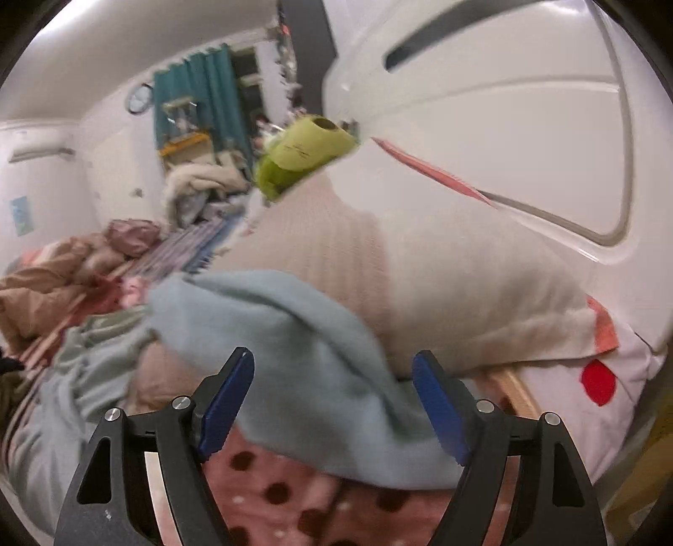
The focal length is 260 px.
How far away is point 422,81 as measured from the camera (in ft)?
1.12

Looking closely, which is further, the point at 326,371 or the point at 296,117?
the point at 296,117

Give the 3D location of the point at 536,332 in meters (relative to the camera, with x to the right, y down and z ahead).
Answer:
(0.141, 0.032, 0.134)

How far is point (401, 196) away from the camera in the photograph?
36.6 centimetres

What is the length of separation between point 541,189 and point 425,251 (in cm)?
18.9

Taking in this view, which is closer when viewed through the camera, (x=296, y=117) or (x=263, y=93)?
(x=296, y=117)

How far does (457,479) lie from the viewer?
3.81 inches

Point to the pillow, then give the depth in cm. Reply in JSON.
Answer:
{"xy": [463, 294], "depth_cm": 14.7}

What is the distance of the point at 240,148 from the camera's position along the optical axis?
2.45 m

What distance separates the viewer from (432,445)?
0.11 meters

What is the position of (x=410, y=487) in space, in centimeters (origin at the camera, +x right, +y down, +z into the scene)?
(4.2, 10.7, 10.2)

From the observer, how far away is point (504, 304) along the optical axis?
0.461ft

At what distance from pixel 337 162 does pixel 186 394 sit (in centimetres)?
61.9

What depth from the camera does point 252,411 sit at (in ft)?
0.41

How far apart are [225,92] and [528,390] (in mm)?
3301

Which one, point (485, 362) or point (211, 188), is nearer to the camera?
point (485, 362)

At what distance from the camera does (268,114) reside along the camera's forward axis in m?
2.48

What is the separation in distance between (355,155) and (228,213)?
805mm
